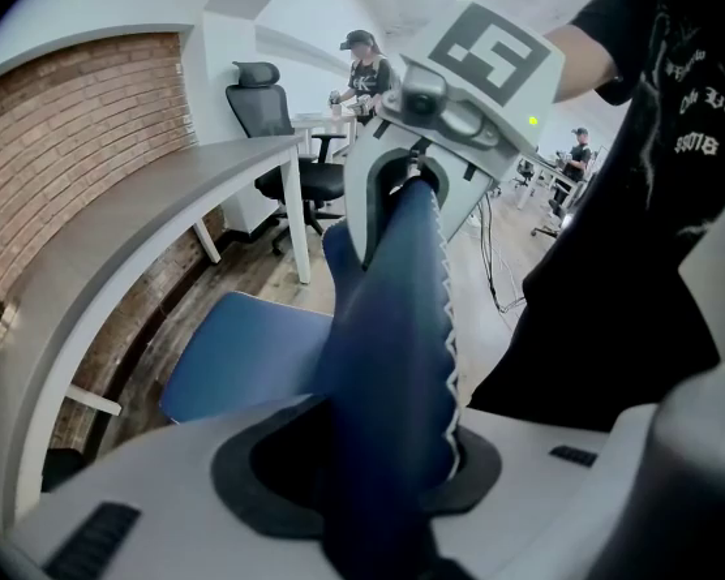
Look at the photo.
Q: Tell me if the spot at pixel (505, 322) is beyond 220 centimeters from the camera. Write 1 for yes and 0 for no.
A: 0
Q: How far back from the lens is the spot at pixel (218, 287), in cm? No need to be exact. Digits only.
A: 102
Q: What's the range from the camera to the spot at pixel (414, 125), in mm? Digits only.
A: 112
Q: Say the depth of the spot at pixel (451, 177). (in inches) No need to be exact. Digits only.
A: 5
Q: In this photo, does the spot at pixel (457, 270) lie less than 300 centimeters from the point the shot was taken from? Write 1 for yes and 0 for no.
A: 1
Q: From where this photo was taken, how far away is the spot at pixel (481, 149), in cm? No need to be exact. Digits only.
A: 11
